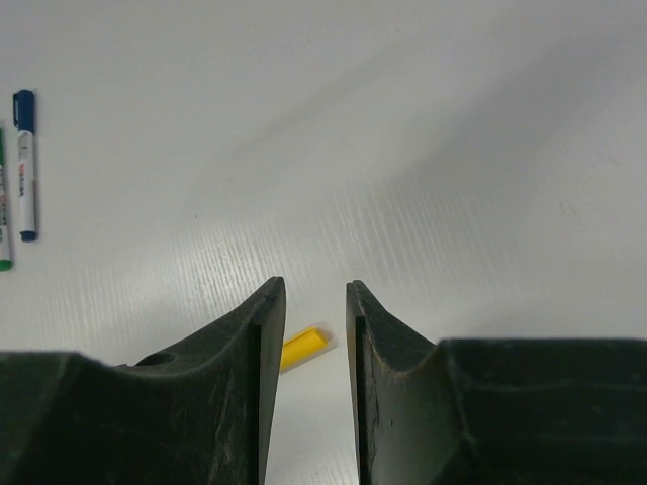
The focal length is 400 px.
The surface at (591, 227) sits 20 cm from the camera.
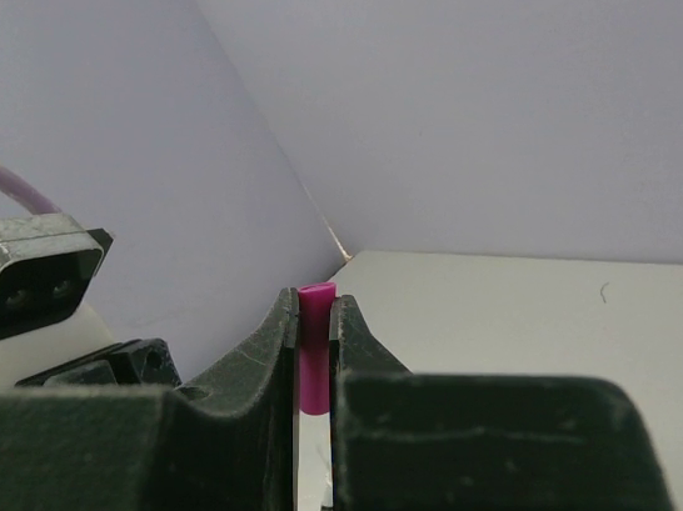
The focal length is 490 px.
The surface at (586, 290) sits 57 cm from the camera.
